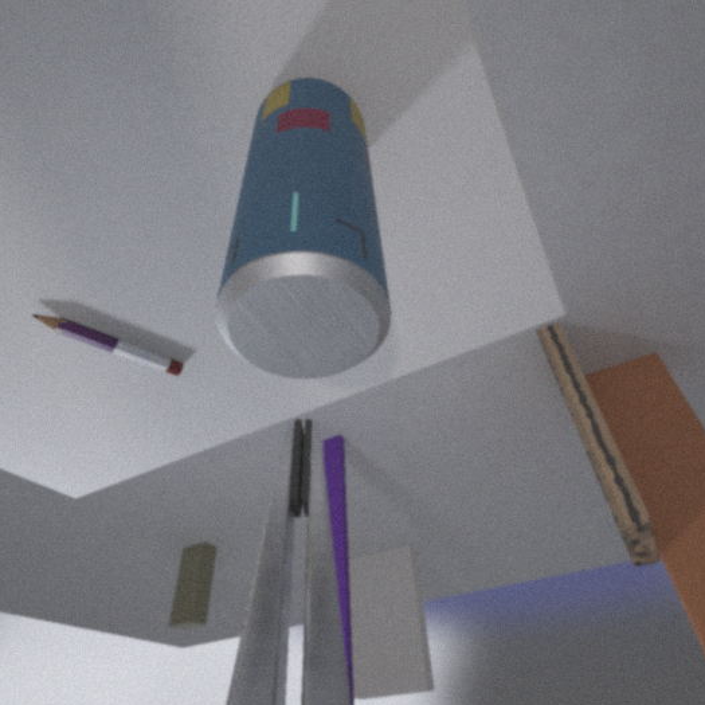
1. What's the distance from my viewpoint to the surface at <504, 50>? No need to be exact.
1.00 metres
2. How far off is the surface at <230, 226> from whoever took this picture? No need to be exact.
0.27 metres
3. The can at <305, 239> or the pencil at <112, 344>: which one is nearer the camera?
The can
